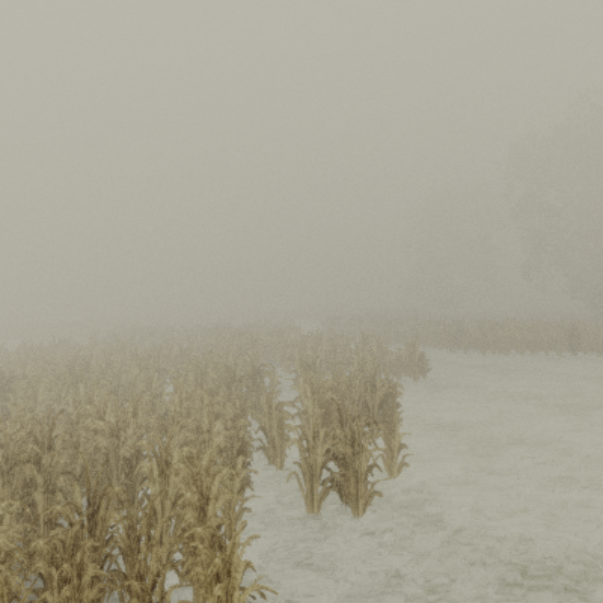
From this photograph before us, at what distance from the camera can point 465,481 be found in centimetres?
1055

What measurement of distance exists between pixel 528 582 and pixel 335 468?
492cm

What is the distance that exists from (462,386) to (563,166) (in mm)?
32021

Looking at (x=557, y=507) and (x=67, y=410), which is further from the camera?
(x=67, y=410)

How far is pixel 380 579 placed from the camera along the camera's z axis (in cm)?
717

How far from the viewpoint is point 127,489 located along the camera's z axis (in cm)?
888

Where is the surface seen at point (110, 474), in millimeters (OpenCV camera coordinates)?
(-3364, 2984, 8800)

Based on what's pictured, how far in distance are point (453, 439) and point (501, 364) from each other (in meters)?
13.1

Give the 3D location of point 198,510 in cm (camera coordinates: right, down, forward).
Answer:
(-132, 261, 642)

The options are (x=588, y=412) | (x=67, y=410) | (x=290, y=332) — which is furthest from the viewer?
(x=290, y=332)

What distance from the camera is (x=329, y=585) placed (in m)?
7.03

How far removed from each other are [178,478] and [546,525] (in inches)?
245

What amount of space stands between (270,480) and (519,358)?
2022cm

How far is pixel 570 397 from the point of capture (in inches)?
691

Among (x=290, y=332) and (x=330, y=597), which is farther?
(x=290, y=332)

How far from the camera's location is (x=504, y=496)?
9814 millimetres

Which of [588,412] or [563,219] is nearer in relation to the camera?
[588,412]

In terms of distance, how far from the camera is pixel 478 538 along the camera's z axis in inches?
325

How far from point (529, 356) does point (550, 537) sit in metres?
20.6

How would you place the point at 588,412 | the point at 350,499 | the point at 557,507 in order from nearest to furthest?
the point at 350,499 → the point at 557,507 → the point at 588,412
